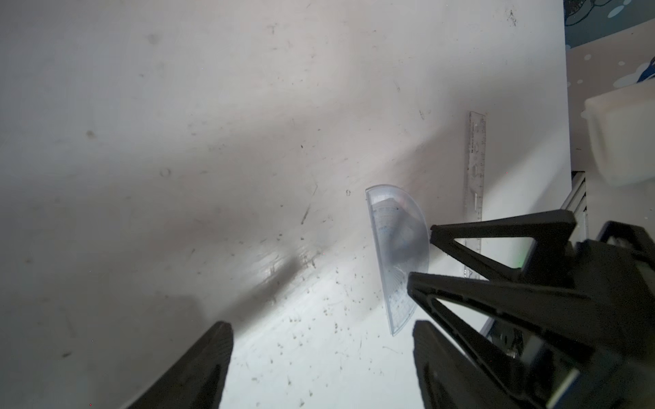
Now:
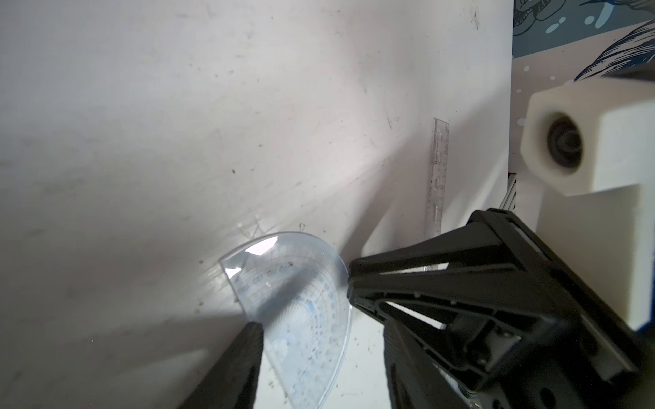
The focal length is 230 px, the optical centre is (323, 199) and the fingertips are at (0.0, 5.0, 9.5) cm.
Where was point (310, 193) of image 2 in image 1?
[354, 167]
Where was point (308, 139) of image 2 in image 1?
[352, 127]
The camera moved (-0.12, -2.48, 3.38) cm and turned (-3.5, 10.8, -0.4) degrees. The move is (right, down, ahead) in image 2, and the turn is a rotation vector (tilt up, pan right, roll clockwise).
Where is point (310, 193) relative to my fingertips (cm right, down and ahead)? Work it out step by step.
In image 1: (354, 167)
Lens distortion: small
Corrected for the turn = (354, 167) rotated by (3.5, -10.8, 0.4) degrees = (311, 153)
Parallax in y = 153 - 193 = -40 px
Pixels from centre = 153 - 199 = -46 px
Depth = (focal length × move down - pixels from centre × move ahead) / parallax = (230 × (-2.48) - (-46) × 3.38) / (-40) = (-570.4 - (-155.48)) / (-40) = -414.92 / (-40) = 10.4 cm
Right of the camera = (x - centre x) × depth / focal length = (310 - 323) × 10.4 / 230 = -0.6 cm
Down from the camera = (y - centre y) × depth / focal length = (193 - 199) × 10.4 / 230 = -0.3 cm
Offset = (right, down, depth) - fingertips = (-0.6, -0.3, 10.4) - (0.0, 5.0, 9.5) = (-0.6, -5.3, 0.9) cm
If I closed now, would that point be between the fingertips? no
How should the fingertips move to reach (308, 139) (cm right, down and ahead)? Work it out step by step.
In image 1: (352, 127)
Lens distortion: small
Corrected for the turn = (352, 127) rotated by (3.5, -10.8, 0.4) degrees = (309, 112)
Parallax in y = 112 - 139 = -27 px
Pixels from centre = 112 - 199 = -87 px
Depth = (focal length × move down - pixels from centre × move ahead) / parallax = (230 × (-2.48) - (-87) × 3.38) / (-27) = (-570.4 - (-294.06)) / (-27) = -276.34 / (-27) = 10.2 cm
Right of the camera ≈ -0.7 cm
Down from the camera ≈ -2.5 cm
Offset = (right, down, depth) - fingertips = (-0.7, -2.5, 10.2) - (0.0, 5.0, 9.5) = (-0.7, -7.5, 0.7) cm
If I closed now, would that point be between the fingertips? no
